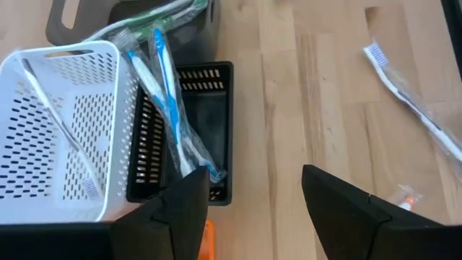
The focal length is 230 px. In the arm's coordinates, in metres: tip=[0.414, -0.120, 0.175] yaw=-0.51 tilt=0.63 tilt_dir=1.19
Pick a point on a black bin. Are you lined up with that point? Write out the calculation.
Black bin: pixel (209, 123)
Where the gripper would land, going straight down: (256, 188)
Error right in the image ≈ -0.057 m
Error up in the image ≈ 0.080 m
Image right, in the arm's axes = (cos(yaw), sin(yaw)) = (cos(-0.51), sin(-0.51)) = (0.873, -0.488)
Image up, in the arm's axes = (-sin(yaw), cos(yaw)) = (0.488, 0.873)
Move = error right × image right + error up × image up = -0.057 × (0.873, -0.488) + 0.080 × (0.488, 0.873) = (-0.011, 0.098) m
New position = tip + move = (0.414, -0.120) + (-0.011, 0.098) = (0.403, -0.022) m
Distance to move = √((-0.011)² + 0.098²) = 0.099 m
Lined up (within 0.02 m)? 0.099 ≥ 0.02, so no
